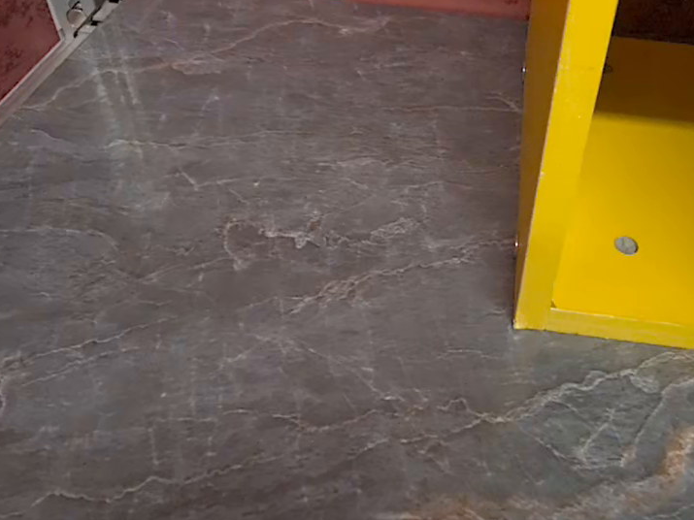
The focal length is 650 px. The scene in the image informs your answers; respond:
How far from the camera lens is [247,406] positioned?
0.23 metres

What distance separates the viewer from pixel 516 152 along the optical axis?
31.1 cm

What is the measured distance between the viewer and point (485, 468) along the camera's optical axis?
0.21m

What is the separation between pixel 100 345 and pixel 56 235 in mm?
62

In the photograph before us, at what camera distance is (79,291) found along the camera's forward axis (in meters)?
0.27

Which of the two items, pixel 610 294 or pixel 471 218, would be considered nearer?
pixel 610 294

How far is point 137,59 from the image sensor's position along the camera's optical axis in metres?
0.38

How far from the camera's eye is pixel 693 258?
24.6cm

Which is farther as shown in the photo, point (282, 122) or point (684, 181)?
point (282, 122)

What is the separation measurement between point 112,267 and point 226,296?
0.160 feet

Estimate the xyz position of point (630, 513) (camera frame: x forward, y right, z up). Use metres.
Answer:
(0.195, 0.088, -0.074)

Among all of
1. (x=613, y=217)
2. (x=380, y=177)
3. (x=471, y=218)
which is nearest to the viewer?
(x=613, y=217)

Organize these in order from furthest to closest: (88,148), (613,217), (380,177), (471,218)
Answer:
1. (88,148)
2. (380,177)
3. (471,218)
4. (613,217)

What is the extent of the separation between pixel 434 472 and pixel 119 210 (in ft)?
0.57

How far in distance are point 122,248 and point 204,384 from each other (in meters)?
0.08

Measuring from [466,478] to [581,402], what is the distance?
0.160ft

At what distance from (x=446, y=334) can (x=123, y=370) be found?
113 mm

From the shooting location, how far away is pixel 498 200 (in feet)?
0.95

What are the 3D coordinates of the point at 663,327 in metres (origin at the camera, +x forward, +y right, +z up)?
(0.228, 0.118, -0.024)

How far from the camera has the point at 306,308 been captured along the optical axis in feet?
0.84

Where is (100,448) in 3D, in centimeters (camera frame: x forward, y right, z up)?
(22.7, -7.4, -5.5)

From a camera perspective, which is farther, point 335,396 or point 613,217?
point 613,217

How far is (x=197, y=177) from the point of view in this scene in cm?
31.2
